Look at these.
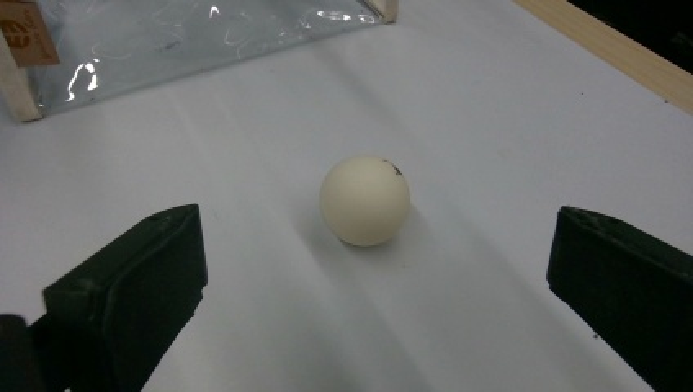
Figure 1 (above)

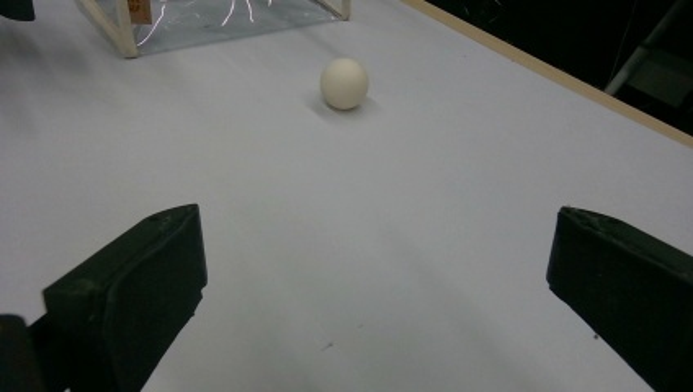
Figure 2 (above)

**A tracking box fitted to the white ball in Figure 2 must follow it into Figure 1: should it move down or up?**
Down.

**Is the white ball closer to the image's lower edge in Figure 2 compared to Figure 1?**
No.

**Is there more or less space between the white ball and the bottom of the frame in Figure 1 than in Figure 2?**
Less.

